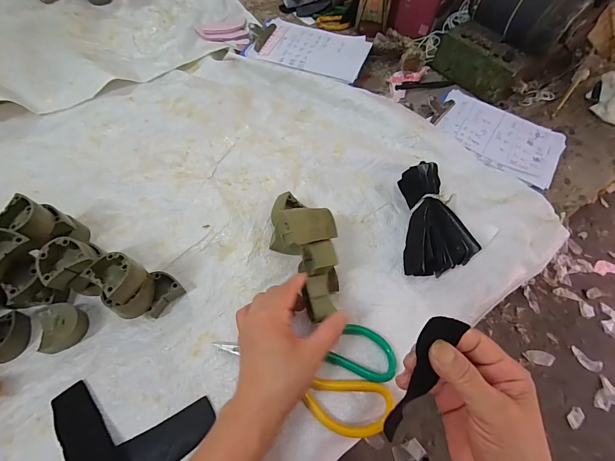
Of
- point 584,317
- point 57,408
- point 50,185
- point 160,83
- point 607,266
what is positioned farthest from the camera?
point 607,266

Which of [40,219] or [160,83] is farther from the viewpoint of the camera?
[160,83]

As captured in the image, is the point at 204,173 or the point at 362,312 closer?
the point at 362,312

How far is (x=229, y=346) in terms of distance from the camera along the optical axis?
1.110ft

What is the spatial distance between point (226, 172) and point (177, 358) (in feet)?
0.838

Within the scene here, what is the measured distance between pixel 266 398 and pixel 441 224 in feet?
0.917

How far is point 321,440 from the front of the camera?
308 mm

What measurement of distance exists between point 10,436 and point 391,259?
435mm

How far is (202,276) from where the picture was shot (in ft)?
1.258

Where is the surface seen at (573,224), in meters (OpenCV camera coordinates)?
(1.129, -0.027, 1.333)

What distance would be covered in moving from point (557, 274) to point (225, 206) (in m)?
1.300

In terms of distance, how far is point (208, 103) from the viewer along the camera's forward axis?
51.1 cm

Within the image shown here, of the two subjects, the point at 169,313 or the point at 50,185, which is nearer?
the point at 169,313

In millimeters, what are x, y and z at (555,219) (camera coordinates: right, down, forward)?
(337, -15, 426)

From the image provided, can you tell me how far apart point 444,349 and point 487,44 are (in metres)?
0.558

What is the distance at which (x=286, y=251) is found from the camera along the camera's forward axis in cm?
40.9

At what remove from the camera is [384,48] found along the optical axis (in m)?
0.617

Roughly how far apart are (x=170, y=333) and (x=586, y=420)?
48.57 inches

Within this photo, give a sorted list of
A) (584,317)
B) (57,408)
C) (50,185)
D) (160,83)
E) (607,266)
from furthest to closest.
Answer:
1. (607,266)
2. (584,317)
3. (160,83)
4. (50,185)
5. (57,408)

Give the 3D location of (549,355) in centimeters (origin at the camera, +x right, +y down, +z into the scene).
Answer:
(78.7, 40.9, 102.1)

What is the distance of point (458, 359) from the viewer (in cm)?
22.5

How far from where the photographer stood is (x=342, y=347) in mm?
346

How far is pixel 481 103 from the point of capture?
22.37 inches
